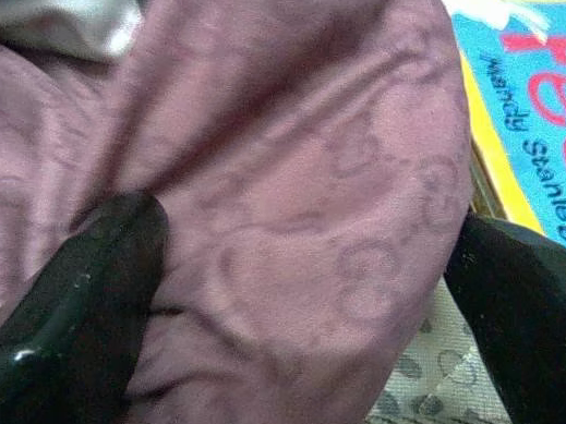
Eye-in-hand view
**Question:** Between point [368, 176] and point [94, 71], how far is it? (in m) Number only.
**Answer:** 0.072

**Question:** How far from point [322, 105] is point [394, 206]? (in m) Number only.
**Answer:** 0.030

**Question:** What's the camera depth reading for point [94, 71]? (in m) Number only.
**Answer:** 0.108

